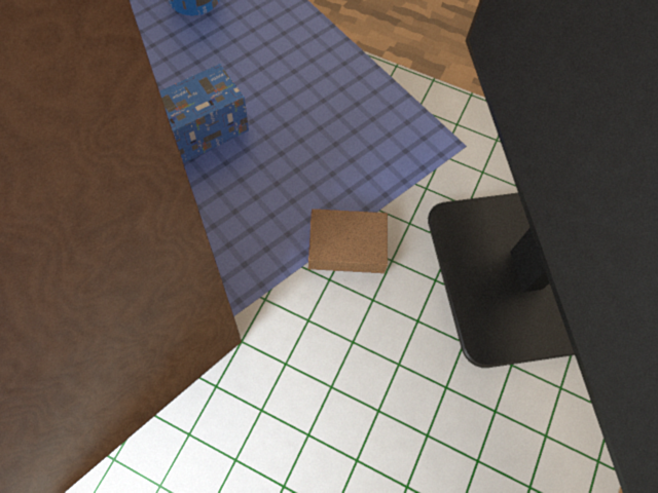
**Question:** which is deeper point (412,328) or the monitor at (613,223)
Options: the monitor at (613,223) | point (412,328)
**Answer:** point (412,328)

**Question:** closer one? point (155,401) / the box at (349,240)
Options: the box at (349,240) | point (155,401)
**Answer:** point (155,401)

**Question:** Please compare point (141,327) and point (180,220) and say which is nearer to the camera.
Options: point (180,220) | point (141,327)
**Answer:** point (180,220)

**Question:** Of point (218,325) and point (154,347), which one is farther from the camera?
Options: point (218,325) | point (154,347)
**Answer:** point (218,325)

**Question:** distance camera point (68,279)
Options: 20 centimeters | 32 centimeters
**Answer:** 32 centimeters

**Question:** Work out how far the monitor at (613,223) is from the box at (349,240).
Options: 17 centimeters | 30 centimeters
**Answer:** 30 centimeters

